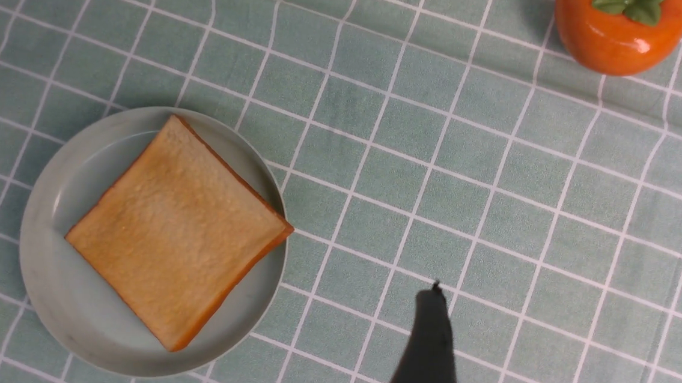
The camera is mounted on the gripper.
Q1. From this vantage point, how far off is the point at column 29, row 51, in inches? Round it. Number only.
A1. 17

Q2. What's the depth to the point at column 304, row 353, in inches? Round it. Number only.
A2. 15

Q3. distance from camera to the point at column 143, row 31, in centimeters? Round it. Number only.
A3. 43

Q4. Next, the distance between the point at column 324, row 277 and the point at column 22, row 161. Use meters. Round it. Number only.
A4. 0.24

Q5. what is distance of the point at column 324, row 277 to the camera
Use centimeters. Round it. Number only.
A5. 39

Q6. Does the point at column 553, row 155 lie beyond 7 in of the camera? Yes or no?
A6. Yes.

